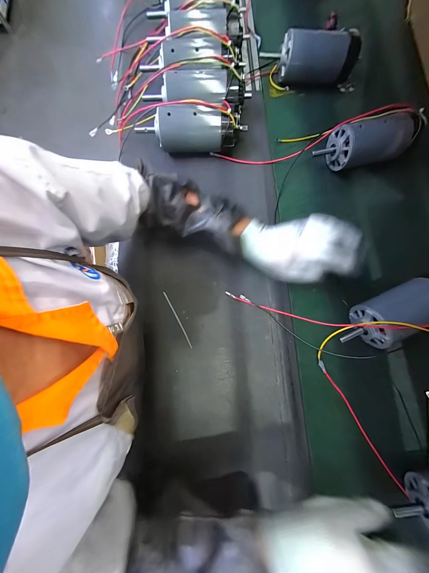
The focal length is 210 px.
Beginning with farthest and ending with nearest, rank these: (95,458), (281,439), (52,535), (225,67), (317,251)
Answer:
(225,67), (281,439), (317,251), (95,458), (52,535)

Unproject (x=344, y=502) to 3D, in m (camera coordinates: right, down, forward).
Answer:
(0.148, 0.246, 0.236)

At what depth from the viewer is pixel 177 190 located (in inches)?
13.21

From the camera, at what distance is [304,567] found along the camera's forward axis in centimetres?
21.0

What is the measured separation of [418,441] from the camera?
0.373 m

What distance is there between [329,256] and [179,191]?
9.76 inches

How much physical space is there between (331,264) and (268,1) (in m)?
0.853

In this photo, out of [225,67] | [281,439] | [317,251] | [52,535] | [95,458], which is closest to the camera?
[52,535]

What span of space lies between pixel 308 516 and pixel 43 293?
0.356 m

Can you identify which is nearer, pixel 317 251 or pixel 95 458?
pixel 95 458

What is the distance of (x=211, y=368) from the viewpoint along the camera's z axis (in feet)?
1.275

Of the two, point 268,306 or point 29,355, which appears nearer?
point 29,355

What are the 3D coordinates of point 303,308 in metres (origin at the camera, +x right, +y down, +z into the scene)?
(0.175, 0.043, 0.407)

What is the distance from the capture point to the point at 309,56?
0.455 meters

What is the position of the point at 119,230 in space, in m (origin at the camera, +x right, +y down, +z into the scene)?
(-0.138, -0.081, 0.301)

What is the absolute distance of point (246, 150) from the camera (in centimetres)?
48.3

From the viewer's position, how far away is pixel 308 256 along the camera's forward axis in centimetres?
29.7

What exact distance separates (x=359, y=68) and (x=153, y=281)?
0.684 m

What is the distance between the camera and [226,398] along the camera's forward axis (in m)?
0.376

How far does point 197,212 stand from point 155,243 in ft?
0.466

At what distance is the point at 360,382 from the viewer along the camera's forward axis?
0.396 m

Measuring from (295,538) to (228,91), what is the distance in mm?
698

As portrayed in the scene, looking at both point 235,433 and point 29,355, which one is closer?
point 29,355
